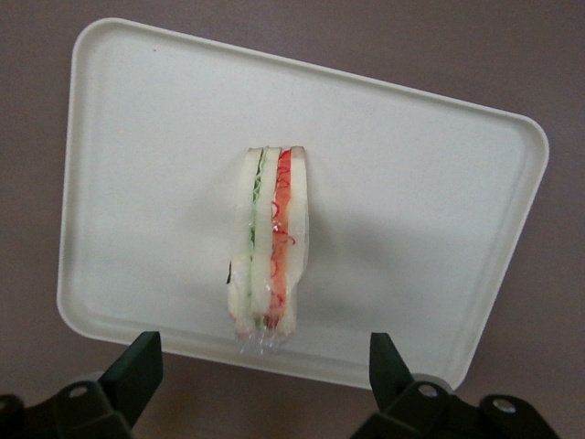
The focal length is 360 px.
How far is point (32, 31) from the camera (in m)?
0.270
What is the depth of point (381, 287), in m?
0.317
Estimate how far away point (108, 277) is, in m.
0.314
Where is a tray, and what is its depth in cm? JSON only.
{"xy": [423, 178], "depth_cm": 29.5}
